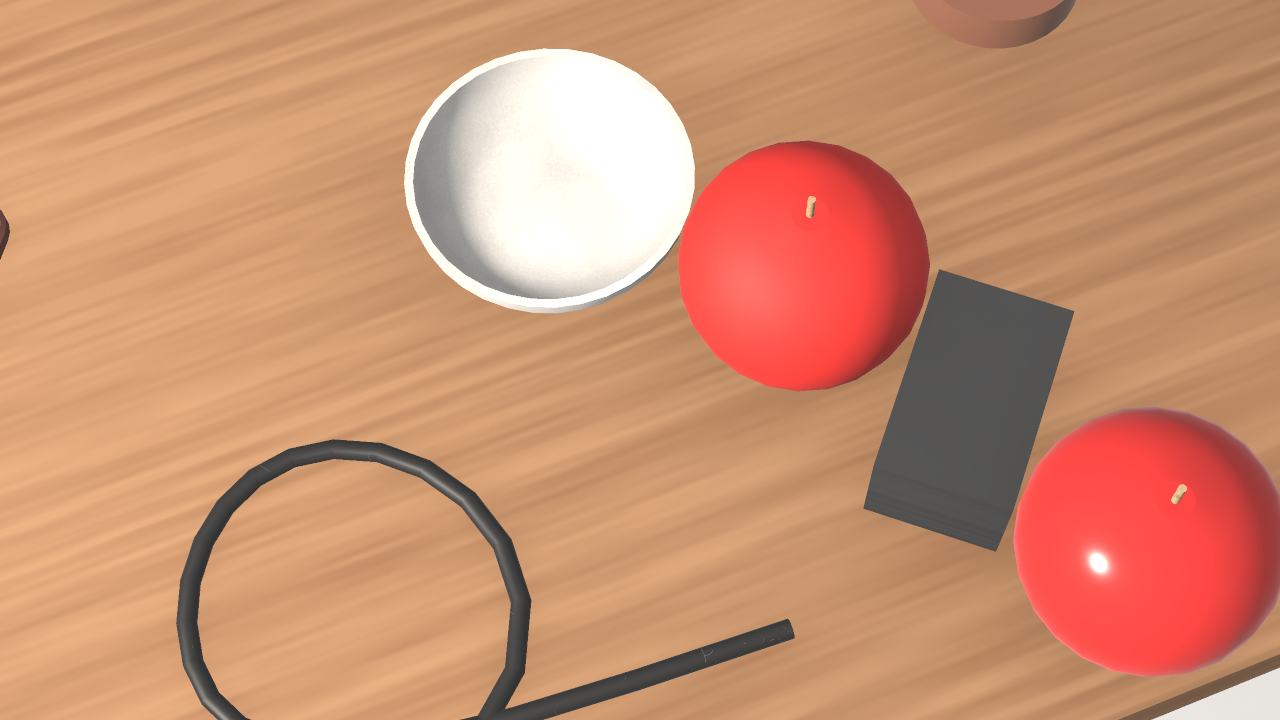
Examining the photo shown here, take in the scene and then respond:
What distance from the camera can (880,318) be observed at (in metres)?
0.73

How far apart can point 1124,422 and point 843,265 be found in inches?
3.86

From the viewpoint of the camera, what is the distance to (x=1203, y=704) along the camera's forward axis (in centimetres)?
163.3

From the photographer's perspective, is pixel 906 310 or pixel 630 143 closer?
pixel 906 310

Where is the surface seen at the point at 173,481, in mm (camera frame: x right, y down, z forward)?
(-155, 40, 770)

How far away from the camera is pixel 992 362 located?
0.74 m

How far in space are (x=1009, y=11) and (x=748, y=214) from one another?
0.497ft

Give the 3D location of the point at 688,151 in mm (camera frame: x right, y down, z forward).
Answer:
(16, -70, 781)

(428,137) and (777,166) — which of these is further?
(428,137)

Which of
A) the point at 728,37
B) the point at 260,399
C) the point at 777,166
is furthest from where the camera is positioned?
the point at 728,37

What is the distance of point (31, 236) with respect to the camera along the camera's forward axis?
31.72 inches

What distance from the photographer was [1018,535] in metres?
0.71

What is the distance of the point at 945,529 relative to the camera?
75.5 centimetres

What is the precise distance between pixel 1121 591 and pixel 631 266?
20.4 centimetres

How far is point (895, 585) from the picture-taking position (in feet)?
2.47

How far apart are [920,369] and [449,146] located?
0.18m

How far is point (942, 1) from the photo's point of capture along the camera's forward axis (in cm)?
81.8
